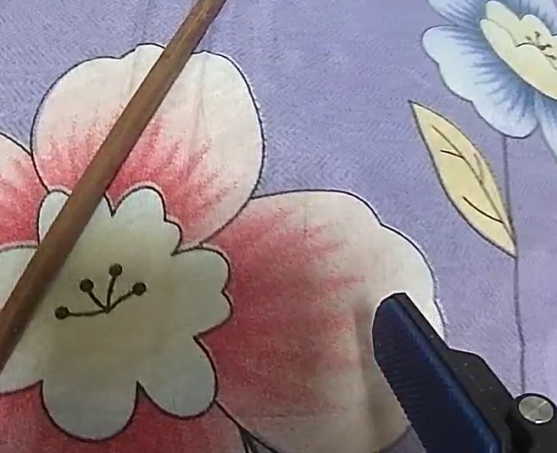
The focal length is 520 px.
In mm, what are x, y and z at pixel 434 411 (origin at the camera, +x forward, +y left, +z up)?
(93, -31, -36)

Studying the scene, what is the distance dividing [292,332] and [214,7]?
113 mm

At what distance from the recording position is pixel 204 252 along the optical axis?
12.9cm

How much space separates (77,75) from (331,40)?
89mm

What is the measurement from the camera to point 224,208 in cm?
13.6

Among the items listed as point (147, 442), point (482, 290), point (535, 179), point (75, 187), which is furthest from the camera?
point (535, 179)

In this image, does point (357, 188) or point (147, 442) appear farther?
point (357, 188)

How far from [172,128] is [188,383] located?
7.0 cm

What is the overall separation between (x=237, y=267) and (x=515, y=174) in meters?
0.108

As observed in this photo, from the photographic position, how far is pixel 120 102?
5.56 inches

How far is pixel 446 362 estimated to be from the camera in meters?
0.094

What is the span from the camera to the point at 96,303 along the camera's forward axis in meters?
0.115

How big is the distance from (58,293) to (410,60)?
145 millimetres

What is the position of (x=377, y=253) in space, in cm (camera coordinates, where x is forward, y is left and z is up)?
(14.3, -2.8, -0.8)

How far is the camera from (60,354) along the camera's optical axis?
0.108m

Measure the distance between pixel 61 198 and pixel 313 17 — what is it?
11.2 cm

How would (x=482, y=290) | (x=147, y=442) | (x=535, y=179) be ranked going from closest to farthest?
(x=147, y=442), (x=482, y=290), (x=535, y=179)

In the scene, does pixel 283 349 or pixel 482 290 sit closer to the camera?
pixel 283 349

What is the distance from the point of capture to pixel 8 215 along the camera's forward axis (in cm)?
11.7

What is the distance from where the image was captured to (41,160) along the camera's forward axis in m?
0.126

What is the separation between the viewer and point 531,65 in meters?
0.207

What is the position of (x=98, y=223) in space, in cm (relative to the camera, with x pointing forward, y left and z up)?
(12.4, 4.4, 0.0)

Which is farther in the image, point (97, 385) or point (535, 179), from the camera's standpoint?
point (535, 179)
